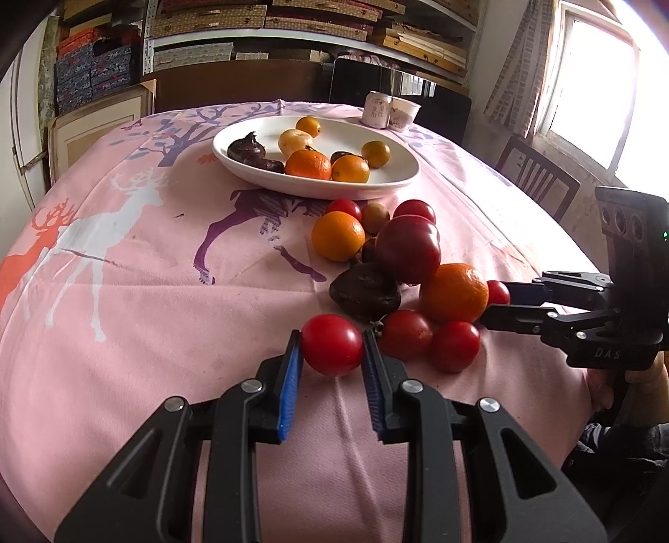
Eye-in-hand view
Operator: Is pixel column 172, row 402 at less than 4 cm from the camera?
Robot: No
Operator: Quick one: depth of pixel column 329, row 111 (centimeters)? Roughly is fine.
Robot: Close to 58 cm.
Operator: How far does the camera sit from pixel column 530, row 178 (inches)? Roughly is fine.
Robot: Depth: 29 in.
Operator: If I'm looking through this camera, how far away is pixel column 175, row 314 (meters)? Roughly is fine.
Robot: It's roughly 0.13 m from the lens.
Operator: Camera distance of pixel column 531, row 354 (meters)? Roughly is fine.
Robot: The camera is 0.14 m from pixel column 531, row 354.
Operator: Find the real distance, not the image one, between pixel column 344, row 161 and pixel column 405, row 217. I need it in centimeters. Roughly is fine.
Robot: About 12 cm.
